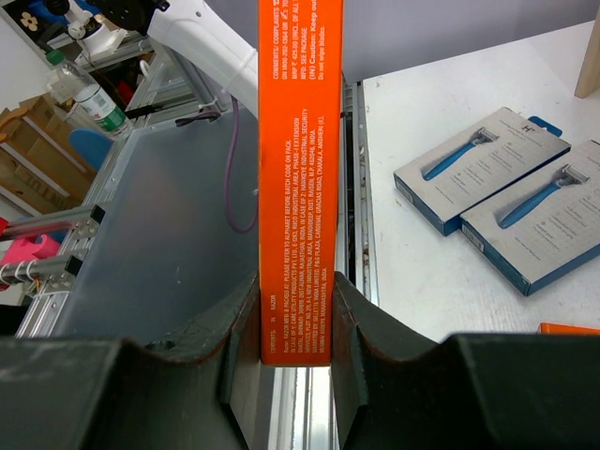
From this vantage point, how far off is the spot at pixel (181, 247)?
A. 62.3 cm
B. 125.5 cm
A
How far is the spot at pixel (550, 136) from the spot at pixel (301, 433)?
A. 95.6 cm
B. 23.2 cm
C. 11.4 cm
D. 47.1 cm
D
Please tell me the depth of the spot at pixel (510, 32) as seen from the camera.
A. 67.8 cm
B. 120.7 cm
A
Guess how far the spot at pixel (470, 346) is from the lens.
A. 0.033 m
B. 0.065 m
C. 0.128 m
A
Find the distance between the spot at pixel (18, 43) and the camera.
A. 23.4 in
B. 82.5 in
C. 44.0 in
B
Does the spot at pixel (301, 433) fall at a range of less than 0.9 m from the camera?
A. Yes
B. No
A
